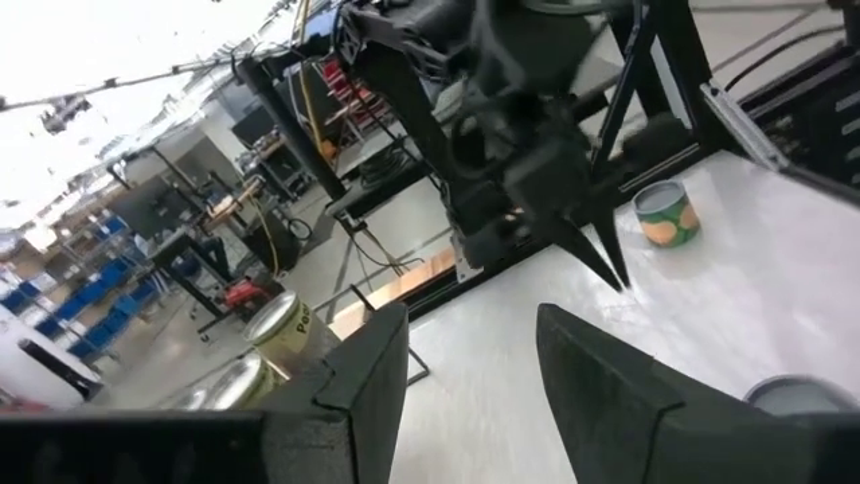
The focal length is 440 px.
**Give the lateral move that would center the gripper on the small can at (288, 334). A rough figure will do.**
left 15 cm

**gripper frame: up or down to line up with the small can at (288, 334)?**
down

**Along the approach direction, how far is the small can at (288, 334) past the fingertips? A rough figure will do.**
26 cm

